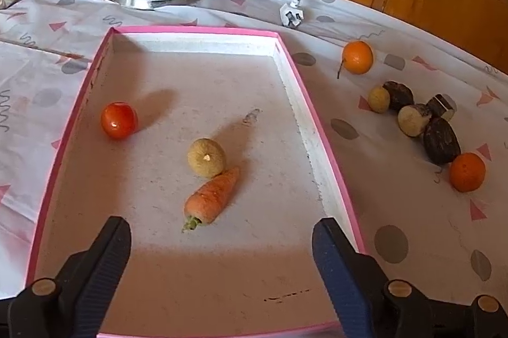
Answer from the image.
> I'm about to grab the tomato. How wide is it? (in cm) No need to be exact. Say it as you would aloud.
Three centimetres
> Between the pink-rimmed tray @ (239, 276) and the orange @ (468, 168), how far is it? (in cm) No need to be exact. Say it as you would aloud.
Twenty-four centimetres
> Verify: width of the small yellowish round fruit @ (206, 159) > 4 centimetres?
Nope
